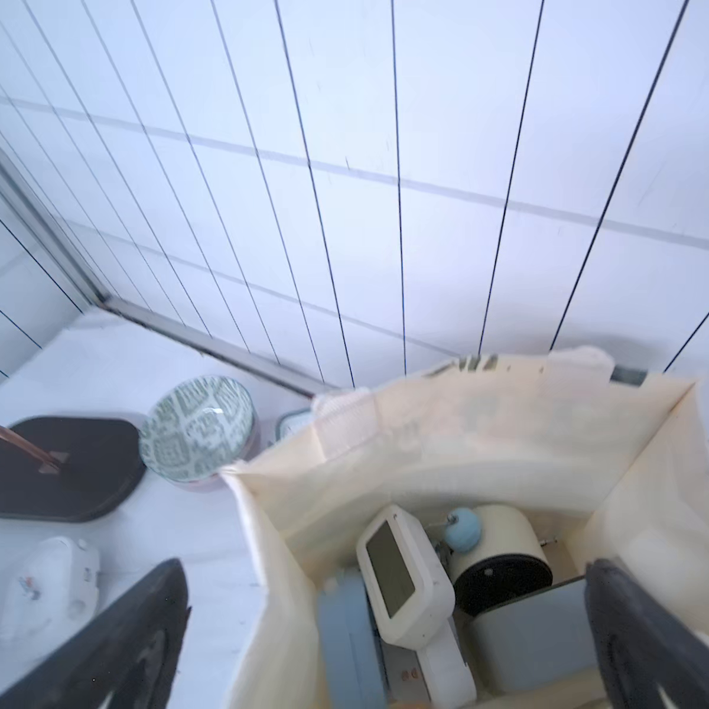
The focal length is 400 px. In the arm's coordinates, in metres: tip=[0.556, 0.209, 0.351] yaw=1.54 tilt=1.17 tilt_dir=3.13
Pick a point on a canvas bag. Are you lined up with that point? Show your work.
Canvas bag: pixel (448, 442)
Spot straight below the gripper: (406, 672)
Gap right in the image: about 0.034 m
Gap up in the image: about 0.121 m
Image right, in the arm's axes = (cos(yaw), sin(yaw)) = (cos(1.54), sin(1.54)) = (0.031, 1.000)
Image up, in the arm's axes = (-sin(yaw), cos(yaw)) = (-1.000, 0.031)
Move = gap right * image right + gap up * image up = 0.034 * (0.031, 1.000) + 0.121 * (-1.000, 0.031) = (-0.120, 0.038) m
Target = tip + move = (0.556, 0.209) + (-0.120, 0.038) = (0.436, 0.247) m
Distance to move = sqrt((-0.120)^2 + 0.038^2) = 0.126 m
Lined up (within 0.02 m)? 0.126 >= 0.02, so no
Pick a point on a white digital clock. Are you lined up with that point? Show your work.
White digital clock: pixel (402, 570)
Spot straight below the gripper: (406, 672)
Gap right in the image: about -0.001 m
Gap up in the image: about 0.051 m
Image right, in the arm's axes = (cos(yaw), sin(yaw)) = (cos(1.54), sin(1.54)) = (0.031, 1.000)
Image up, in the arm's axes = (-sin(yaw), cos(yaw)) = (-1.000, 0.031)
Move = gap right * image right + gap up * image up = -0.001 * (0.031, 1.000) + 0.051 * (-1.000, 0.031) = (-0.051, 0.001) m
Target = tip + move = (0.556, 0.209) + (-0.051, 0.001) = (0.505, 0.210) m
Distance to move = sqrt((-0.051)^2 + 0.001^2) = 0.051 m
Lined up (within 0.02 m)? 0.051 >= 0.02, so no
